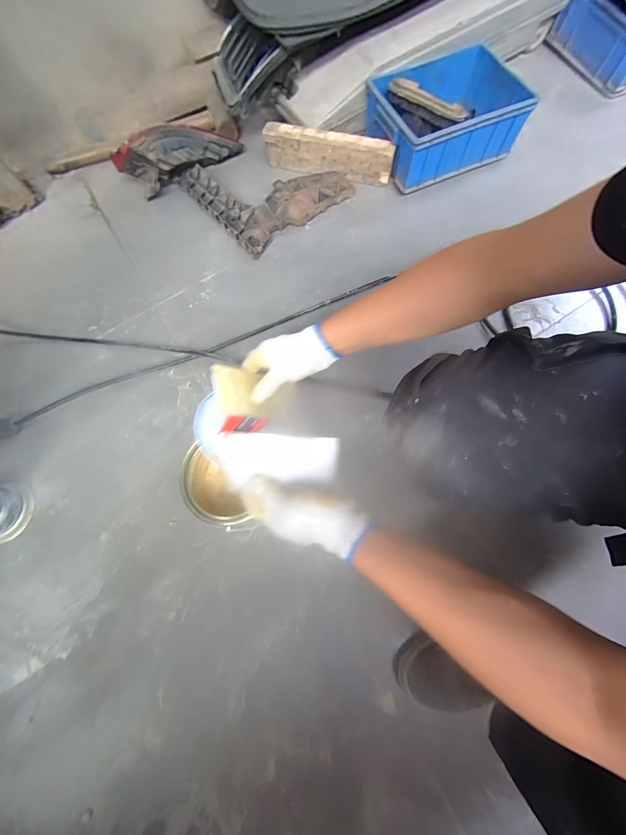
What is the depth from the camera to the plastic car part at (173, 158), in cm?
88.5
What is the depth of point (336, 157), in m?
0.835
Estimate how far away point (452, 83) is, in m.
0.776
